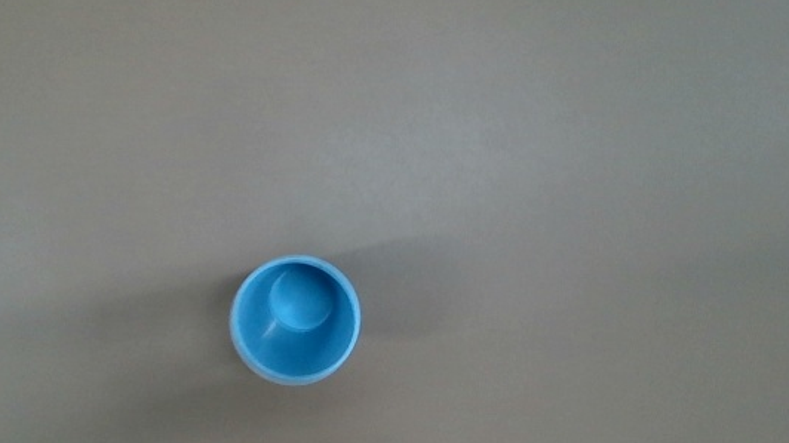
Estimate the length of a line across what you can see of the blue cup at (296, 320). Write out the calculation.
Actual size ≈ 9.1 cm
Endpoints: (230, 320), (359, 320)
Size in the image = 359 − 230 = 129 px
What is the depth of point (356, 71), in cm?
45.1
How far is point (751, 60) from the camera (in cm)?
44.7
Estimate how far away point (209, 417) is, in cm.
47.7
